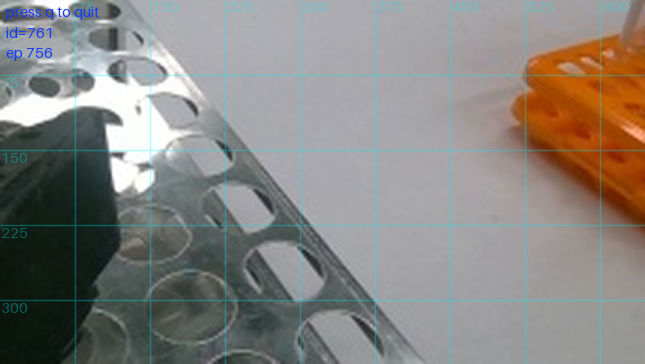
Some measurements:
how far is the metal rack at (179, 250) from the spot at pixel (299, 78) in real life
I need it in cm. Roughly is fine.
The segment joining the spot at pixel (299, 78) and the metal rack at (179, 250) has a length of 23 centimetres.

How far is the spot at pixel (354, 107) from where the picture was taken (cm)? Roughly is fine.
The camera is separated from the spot at pixel (354, 107) by 35 centimetres.

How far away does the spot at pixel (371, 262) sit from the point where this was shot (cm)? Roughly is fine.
The camera is separated from the spot at pixel (371, 262) by 26 centimetres.

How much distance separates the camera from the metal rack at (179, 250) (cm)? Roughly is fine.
From the viewpoint of this photo, the metal rack at (179, 250) is 15 centimetres away.

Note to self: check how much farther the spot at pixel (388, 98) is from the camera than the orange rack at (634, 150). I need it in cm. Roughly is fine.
Along the optical axis, the spot at pixel (388, 98) is offset behind the orange rack at (634, 150) by 8 centimetres.

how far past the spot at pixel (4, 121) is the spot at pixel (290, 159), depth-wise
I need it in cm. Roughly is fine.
The extra depth of the spot at pixel (290, 159) over the spot at pixel (4, 121) is 13 centimetres.

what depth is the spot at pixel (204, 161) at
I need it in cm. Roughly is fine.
As far as I can tell, the spot at pixel (204, 161) is 18 centimetres from the camera.

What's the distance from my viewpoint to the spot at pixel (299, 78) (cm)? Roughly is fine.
From the lens, the spot at pixel (299, 78) is about 36 centimetres away.

